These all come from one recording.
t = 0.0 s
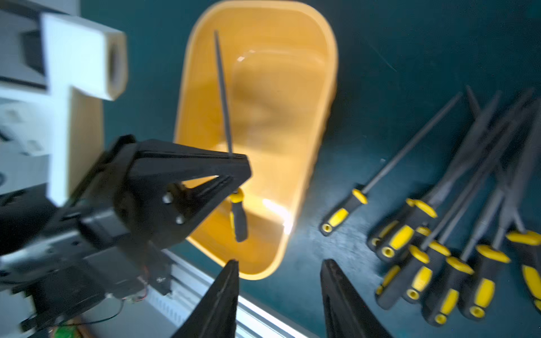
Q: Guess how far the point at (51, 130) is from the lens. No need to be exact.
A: About 92 mm
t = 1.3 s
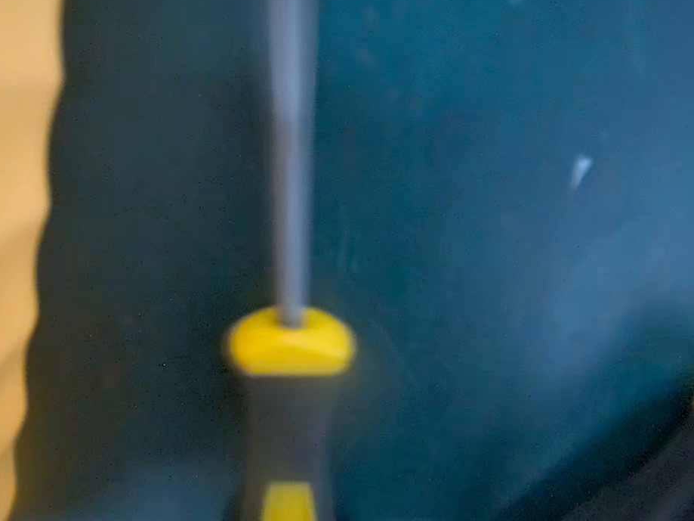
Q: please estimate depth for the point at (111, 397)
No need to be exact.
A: About 78 mm
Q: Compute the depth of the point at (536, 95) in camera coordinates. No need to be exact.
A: About 70 mm
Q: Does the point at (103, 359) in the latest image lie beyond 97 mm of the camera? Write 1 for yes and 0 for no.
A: 0
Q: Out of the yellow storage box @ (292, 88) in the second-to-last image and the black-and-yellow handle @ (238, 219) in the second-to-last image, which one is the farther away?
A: The yellow storage box
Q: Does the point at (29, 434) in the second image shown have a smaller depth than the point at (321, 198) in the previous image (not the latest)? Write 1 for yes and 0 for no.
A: 1
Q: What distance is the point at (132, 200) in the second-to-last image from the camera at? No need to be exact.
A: About 111 mm
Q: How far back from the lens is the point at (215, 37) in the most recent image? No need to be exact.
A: About 61 mm
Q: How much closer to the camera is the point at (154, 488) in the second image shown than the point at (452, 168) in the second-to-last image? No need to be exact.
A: 87 mm
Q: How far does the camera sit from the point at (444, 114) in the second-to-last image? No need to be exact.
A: About 171 mm
